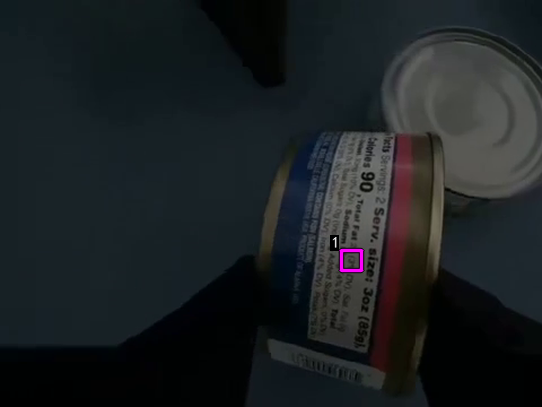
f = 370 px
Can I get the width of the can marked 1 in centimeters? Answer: It measures about 4.2 centimeters.
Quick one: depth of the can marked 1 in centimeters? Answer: 8.4 centimeters from the camera.
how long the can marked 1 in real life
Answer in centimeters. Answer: About 6.5 centimeters, I think.
